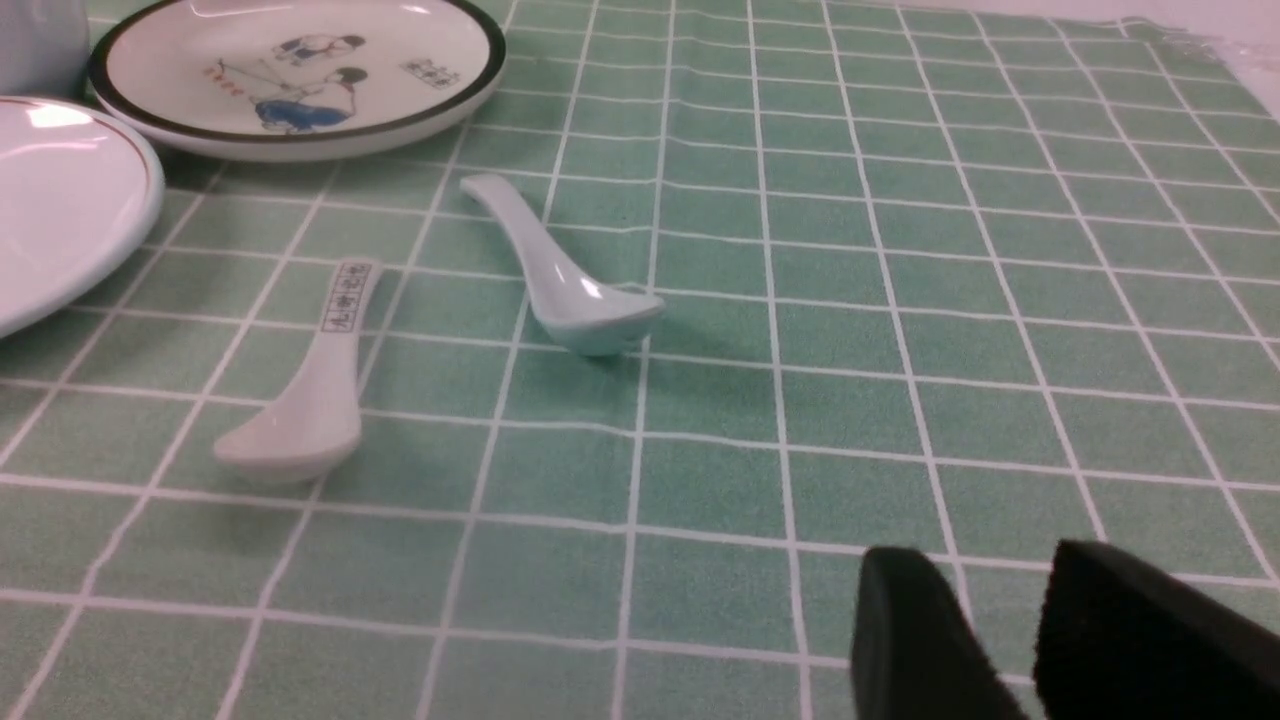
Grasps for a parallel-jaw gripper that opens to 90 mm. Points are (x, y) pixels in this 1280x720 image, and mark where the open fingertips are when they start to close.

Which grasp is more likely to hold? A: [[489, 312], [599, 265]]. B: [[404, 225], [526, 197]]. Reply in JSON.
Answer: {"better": "A", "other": "off_balance"}

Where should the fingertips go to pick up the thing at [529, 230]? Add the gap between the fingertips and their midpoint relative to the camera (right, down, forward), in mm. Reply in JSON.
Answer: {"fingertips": [[488, 292], [587, 259]], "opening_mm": 44, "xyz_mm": [-46, -40, 356]}

